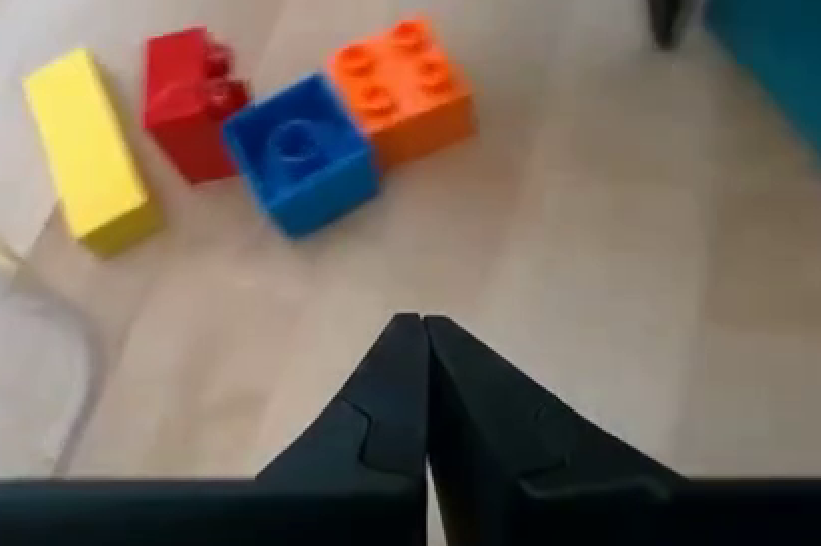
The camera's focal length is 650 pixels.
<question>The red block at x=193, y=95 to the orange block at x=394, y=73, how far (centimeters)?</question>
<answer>It's about 6 cm.</answer>
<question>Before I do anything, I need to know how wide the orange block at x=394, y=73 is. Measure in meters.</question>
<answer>Probably around 0.03 m.</answer>
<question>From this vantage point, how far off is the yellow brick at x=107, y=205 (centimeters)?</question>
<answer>I'd say 19 cm.</answer>
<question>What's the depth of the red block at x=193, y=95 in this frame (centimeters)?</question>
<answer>About 18 cm from the camera.</answer>
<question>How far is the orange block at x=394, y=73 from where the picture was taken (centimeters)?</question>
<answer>Roughly 18 cm.</answer>
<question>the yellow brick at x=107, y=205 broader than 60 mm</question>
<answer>No.</answer>
